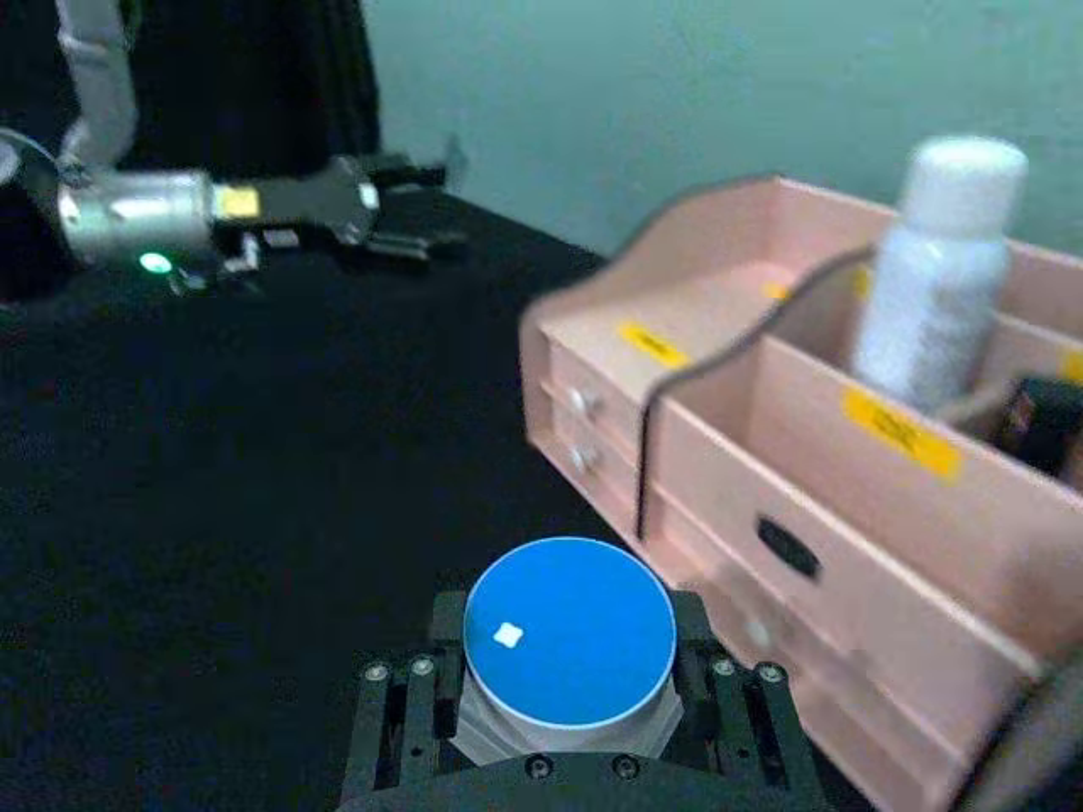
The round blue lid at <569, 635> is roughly 46 mm across.
